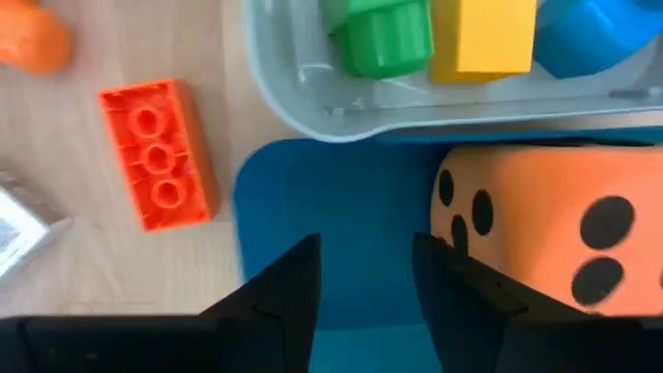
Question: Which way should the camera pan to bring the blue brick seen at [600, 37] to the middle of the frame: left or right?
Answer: Right

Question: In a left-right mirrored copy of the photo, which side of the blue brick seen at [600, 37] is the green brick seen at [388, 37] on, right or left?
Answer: Right

